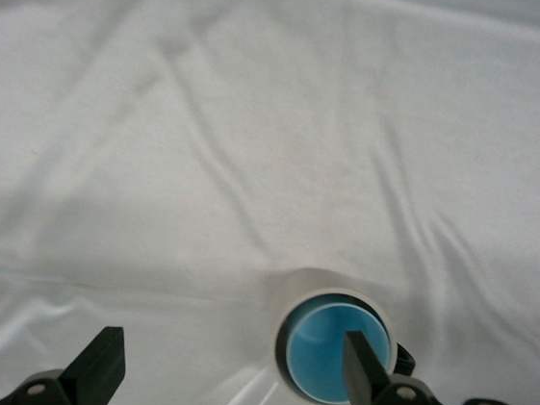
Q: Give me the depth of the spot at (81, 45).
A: 34 cm.
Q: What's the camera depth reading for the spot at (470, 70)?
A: 36 cm.
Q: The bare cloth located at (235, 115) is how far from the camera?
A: 35 cm.
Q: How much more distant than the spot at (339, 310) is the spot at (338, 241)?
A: 7 cm.
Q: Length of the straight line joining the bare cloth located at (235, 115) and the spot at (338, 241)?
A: 15 cm.
